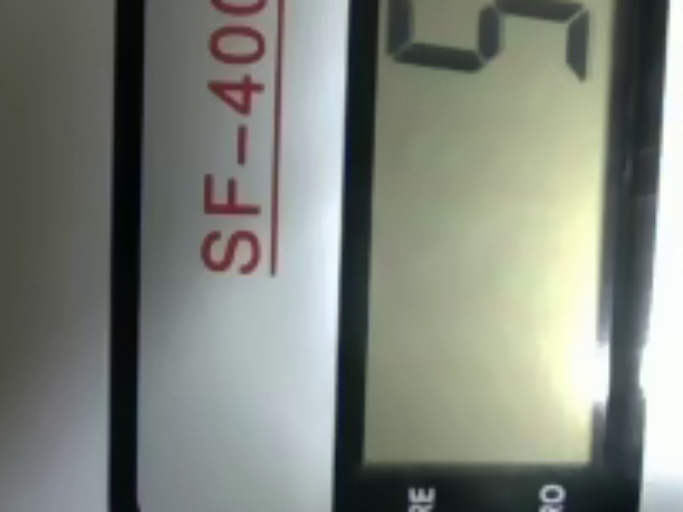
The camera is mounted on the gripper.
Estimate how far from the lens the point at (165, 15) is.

About 86 mm from the camera.

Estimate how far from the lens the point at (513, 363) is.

About 88 mm from the camera.

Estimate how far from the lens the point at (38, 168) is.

About 87 mm from the camera.

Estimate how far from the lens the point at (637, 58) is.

About 86 mm from the camera.

